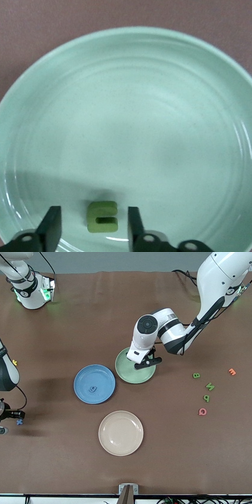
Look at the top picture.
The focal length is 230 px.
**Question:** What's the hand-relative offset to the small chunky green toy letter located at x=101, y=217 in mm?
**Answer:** right by 5 mm, up by 3 mm, forward by 11 mm

